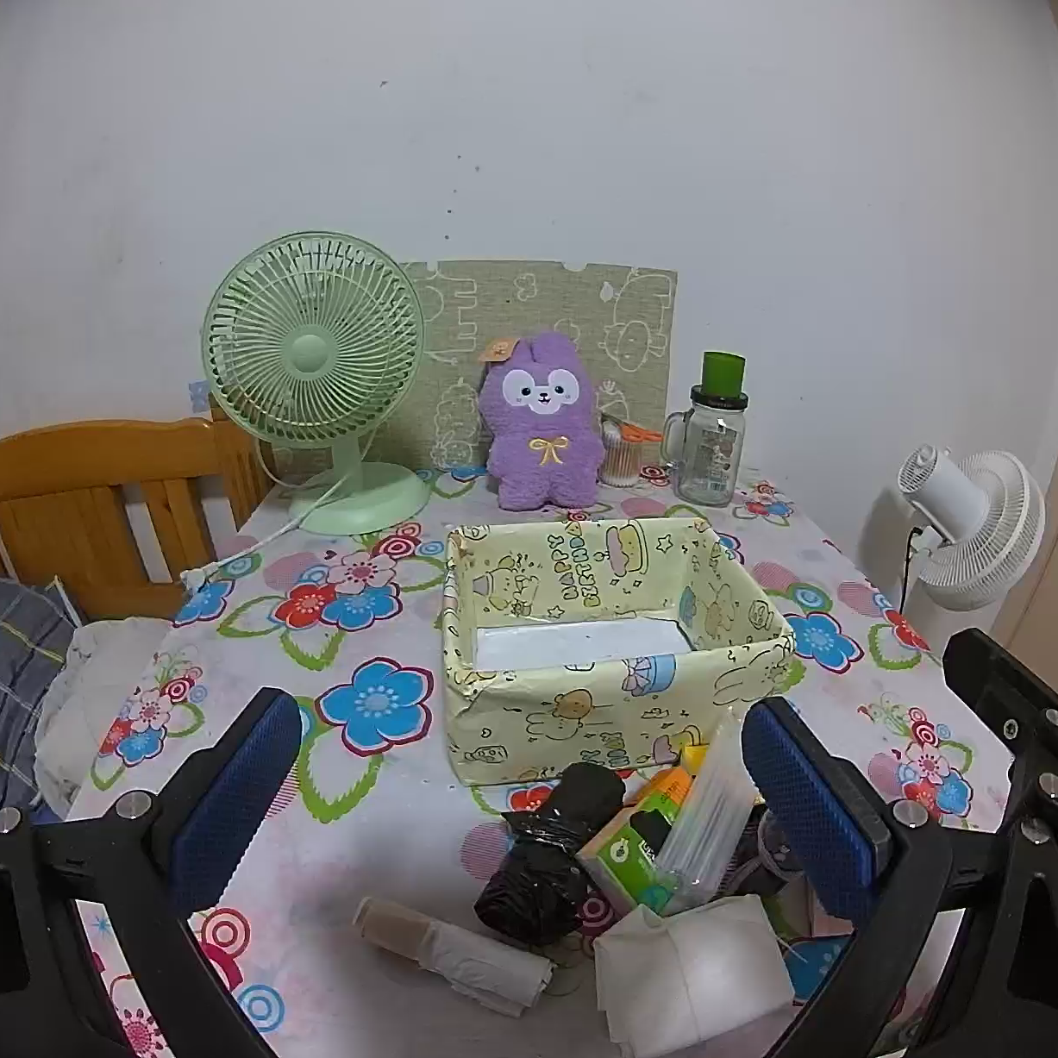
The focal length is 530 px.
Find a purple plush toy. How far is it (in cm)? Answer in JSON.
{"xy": [539, 395], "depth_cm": 60.3}
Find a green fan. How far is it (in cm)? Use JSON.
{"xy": [314, 328], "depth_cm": 41.6}
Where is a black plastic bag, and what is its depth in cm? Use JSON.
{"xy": [529, 901], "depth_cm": 20.5}
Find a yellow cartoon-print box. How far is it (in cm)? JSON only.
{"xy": [515, 726], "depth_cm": 26.8}
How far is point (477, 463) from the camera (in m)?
0.739
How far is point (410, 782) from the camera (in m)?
0.299
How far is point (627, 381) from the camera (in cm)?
69.6
